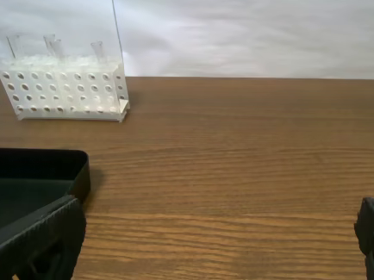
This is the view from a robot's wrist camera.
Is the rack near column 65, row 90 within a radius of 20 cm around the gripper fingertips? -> no
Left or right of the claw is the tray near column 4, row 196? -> left
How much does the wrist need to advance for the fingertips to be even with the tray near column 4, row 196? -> 14.0 cm
